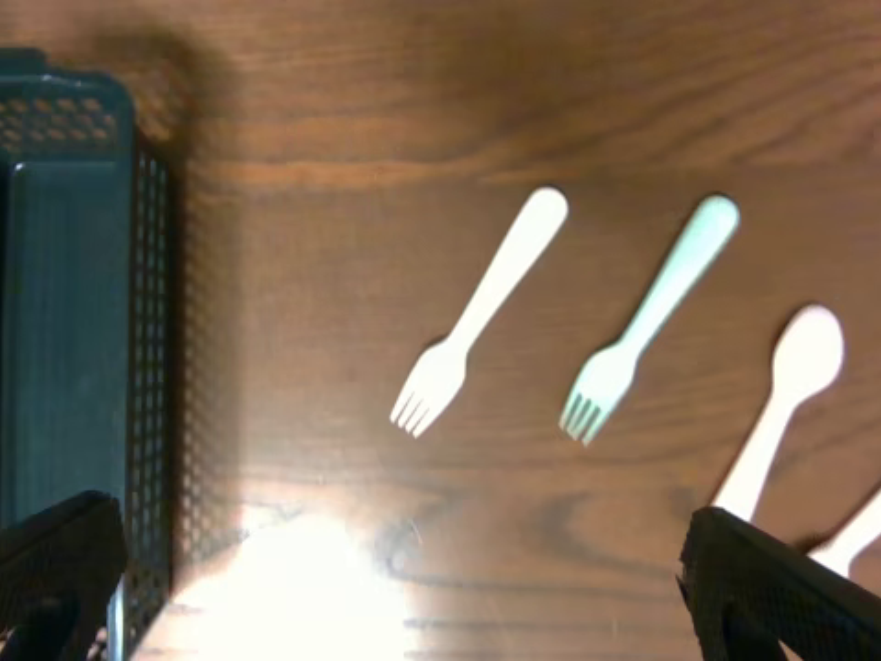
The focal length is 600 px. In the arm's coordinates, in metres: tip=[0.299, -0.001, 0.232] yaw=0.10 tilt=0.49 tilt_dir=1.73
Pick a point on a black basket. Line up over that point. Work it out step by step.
Black basket: pixel (10, 327)
Spot straight below the gripper: (414, 416)
Error right in the picture ≈ -0.235 m
Error up in the picture ≈ 0.049 m
Picture right, in the arm's axes = (cos(yaw), sin(yaw)) = (cos(0.10), sin(0.10)) = (0.995, 0.100)
Picture up, in the arm's axes = (-sin(yaw), cos(yaw)) = (-0.100, 0.995)
Move = error right × picture right + error up × picture up = -0.235 × (0.995, 0.100) + 0.049 × (-0.100, 0.995) = (-0.239, 0.025) m
Target = tip + move = (0.299, -0.001) + (-0.239, 0.025) = (0.060, 0.024) m
Length of the move = √((-0.239)² + 0.025²) = 0.240 m
Already lined up (within 0.02 m)? 0.240 ≥ 0.02, so no
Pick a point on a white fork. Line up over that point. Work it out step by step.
White fork: pixel (434, 382)
Spot straight below the gripper: (414, 416)
Error right in the picture ≈ 0.012 m
Error up in the picture ≈ 0.019 m
Picture right, in the arm's axes = (cos(yaw), sin(yaw)) = (cos(0.10), sin(0.10)) = (0.995, 0.100)
Picture up, in the arm's axes = (-sin(yaw), cos(yaw)) = (-0.100, 0.995)
Move = error right × picture right + error up × picture up = 0.012 × (0.995, 0.100) + 0.019 × (-0.100, 0.995) = (0.010, 0.020) m
Target = tip + move = (0.299, -0.001) + (0.010, 0.020) = (0.309, 0.019) m
Length of the move = √(0.010² + 0.020²) = 0.022 m
Already lined up (within 0.02 m)? 0.022 ≥ 0.02, so no
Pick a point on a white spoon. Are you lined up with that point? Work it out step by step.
White spoon: pixel (810, 349)
Spot straight below the gripper: (414, 416)
Error right in the picture ≈ 0.222 m
Error up in the picture ≈ 0.039 m
Picture right, in the arm's axes = (cos(yaw), sin(yaw)) = (cos(0.10), sin(0.10)) = (0.995, 0.100)
Picture up, in the arm's axes = (-sin(yaw), cos(yaw)) = (-0.100, 0.995)
Move = error right × picture right + error up × picture up = 0.222 × (0.995, 0.100) + 0.039 × (-0.100, 0.995) = (0.217, 0.061) m
Target = tip + move = (0.299, -0.001) + (0.217, 0.061) = (0.516, 0.060) m
Length of the move = √(0.217² + 0.061²) = 0.225 m
Lined up (within 0.02 m)? 0.225 ≥ 0.02, so no
